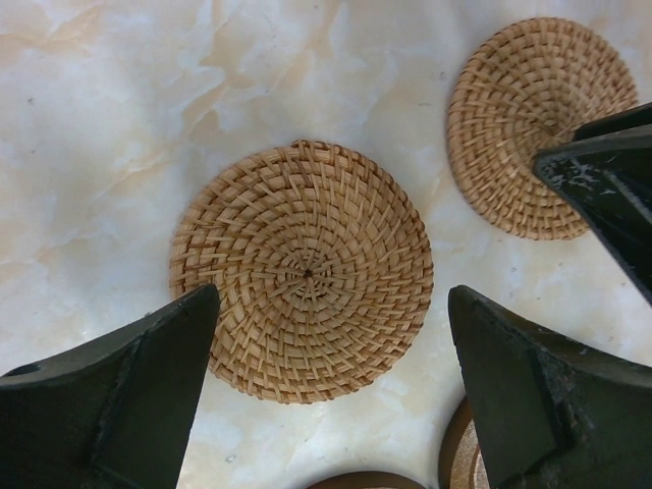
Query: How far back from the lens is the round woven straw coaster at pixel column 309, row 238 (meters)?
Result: 0.159 m
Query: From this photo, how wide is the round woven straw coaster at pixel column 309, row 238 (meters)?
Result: 0.089 m
